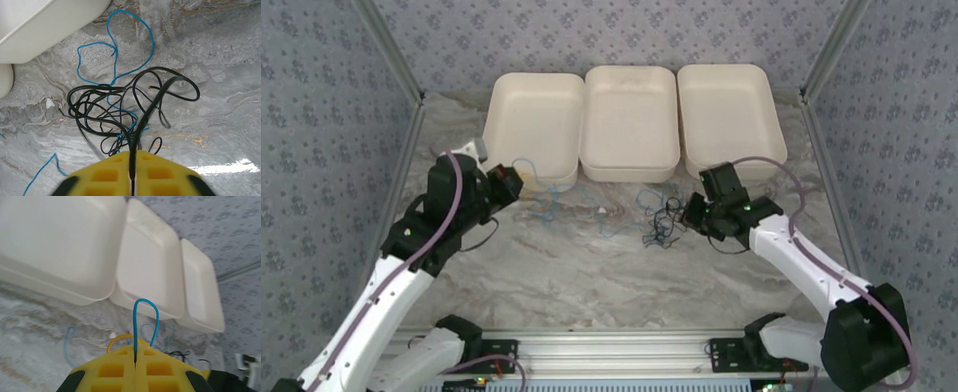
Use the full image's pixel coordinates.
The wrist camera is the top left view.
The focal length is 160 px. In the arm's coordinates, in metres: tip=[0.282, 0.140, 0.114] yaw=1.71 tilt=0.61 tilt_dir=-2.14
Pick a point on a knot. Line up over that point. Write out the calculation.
Knot: at (104, 110)
Going straight down, the gripper lands at: (173, 124)
Error right in the picture ≈ -0.093 m
Error up in the picture ≈ 0.011 m
Picture right, in the arm's axes = (cos(yaw), sin(yaw)) = (cos(1.71), sin(1.71)) = (-0.139, 0.990)
Picture up, in the arm's axes = (-sin(yaw), cos(yaw)) = (-0.990, -0.139)
Move = error right · picture right + error up · picture up = -0.093 · (-0.139, 0.990) + 0.011 · (-0.990, -0.139) = (0.002, -0.094) m
Target = tip + move = (0.282, 0.140) + (0.002, -0.094) = (0.284, 0.046) m
Length of the move = √(0.002² + (-0.094)²) = 0.094 m
Already lined up (within 0.02 m)? 0.094 ≥ 0.02, so no
